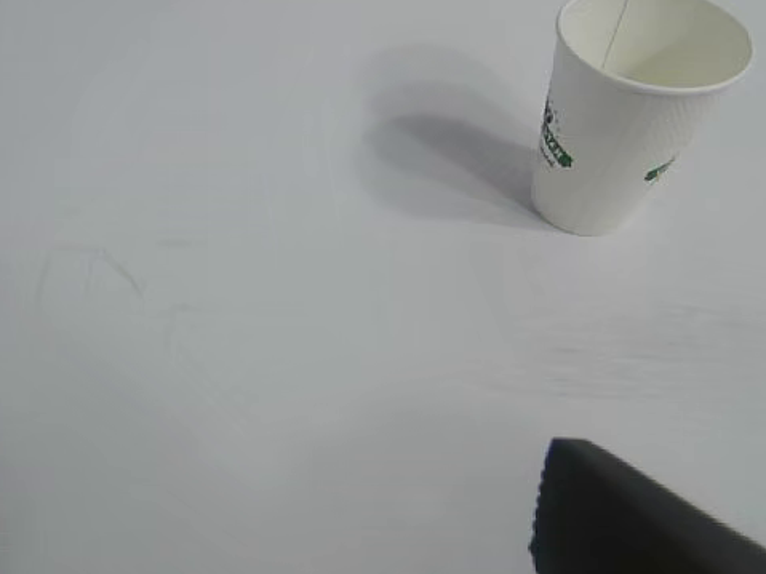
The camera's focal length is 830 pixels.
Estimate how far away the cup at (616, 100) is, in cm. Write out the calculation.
True span ≈ 7.7 cm
Endpoints: (555, 53), (681, 150)
Apparent span = √((681 − 555)² + (150 − 53)²) = 159 px
Depth = focal length × true span ÷ apparent span = 830 × 7.7 ÷ 159 = 40.2 cm
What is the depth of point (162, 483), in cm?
39.3
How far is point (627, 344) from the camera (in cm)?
43.5
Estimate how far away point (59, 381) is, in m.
0.43
